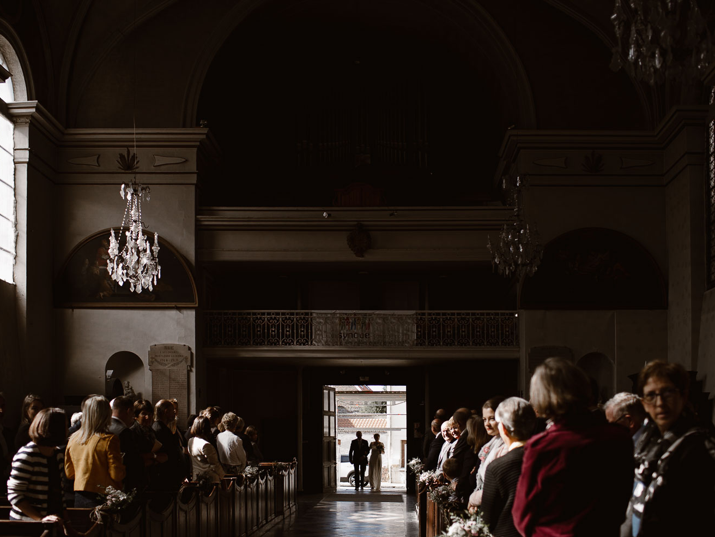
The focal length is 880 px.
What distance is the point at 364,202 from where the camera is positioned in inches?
757

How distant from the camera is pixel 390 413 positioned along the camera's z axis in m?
29.9

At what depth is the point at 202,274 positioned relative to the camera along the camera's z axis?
1876 centimetres

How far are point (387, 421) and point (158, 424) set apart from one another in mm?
25869

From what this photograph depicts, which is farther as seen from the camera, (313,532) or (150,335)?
(150,335)

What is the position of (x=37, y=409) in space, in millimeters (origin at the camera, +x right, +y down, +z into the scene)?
(-3394, 1490, 9310)

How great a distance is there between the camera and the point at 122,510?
20.3ft

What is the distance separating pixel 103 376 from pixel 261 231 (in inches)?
170

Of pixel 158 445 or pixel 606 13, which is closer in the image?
pixel 158 445

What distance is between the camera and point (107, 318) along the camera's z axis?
17.7 metres

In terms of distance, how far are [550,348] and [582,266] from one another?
1.77m

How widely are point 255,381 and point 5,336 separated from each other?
6972mm

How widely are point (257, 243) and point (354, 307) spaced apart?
3.50m

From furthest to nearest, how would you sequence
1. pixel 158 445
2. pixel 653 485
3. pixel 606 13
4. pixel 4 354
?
1. pixel 606 13
2. pixel 4 354
3. pixel 158 445
4. pixel 653 485

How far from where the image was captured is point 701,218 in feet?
52.3

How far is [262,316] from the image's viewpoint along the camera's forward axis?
68.7ft

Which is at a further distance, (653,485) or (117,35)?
(117,35)

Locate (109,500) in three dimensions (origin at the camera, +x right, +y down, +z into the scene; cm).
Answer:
(-169, 158, 599)

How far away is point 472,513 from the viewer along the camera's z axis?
5.06m

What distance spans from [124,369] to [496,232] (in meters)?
8.24

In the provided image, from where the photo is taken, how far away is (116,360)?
60.1 ft

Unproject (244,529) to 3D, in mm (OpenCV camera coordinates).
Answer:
(-1425, 3296, 11113)

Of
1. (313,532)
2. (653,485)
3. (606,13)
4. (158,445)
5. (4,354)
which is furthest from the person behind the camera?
(606,13)
